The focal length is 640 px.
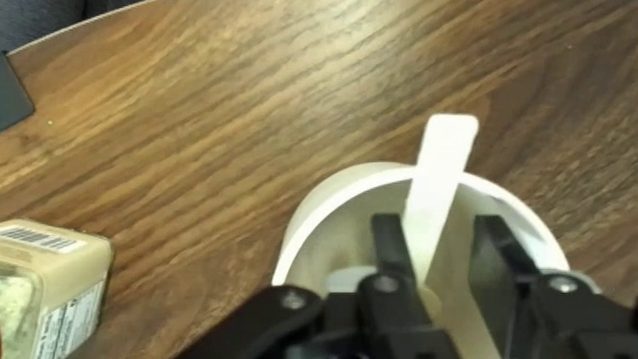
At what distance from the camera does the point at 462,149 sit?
147 millimetres

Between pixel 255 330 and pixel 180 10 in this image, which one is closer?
pixel 255 330

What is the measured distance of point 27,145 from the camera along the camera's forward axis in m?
0.256

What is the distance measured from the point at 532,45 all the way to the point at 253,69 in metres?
0.113

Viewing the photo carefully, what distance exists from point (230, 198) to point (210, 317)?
0.050 m

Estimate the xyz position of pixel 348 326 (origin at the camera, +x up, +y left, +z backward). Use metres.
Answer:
(-0.028, -0.006, -0.121)

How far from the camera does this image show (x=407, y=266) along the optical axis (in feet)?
0.451

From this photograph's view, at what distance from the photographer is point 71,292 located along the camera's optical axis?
213mm

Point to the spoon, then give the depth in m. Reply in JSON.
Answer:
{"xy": [444, 162], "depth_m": 0.149}

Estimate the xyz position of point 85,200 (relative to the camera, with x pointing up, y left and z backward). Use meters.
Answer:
(-0.009, 0.094, -0.258)

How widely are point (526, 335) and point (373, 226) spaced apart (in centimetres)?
4.4

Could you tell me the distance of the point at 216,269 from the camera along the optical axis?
261 millimetres

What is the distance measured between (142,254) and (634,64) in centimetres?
21.5

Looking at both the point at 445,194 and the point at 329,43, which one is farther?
the point at 329,43

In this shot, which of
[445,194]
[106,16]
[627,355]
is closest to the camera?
[627,355]

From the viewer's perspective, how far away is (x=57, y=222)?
0.848 feet

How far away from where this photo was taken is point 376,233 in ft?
0.500

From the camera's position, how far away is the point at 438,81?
0.259m
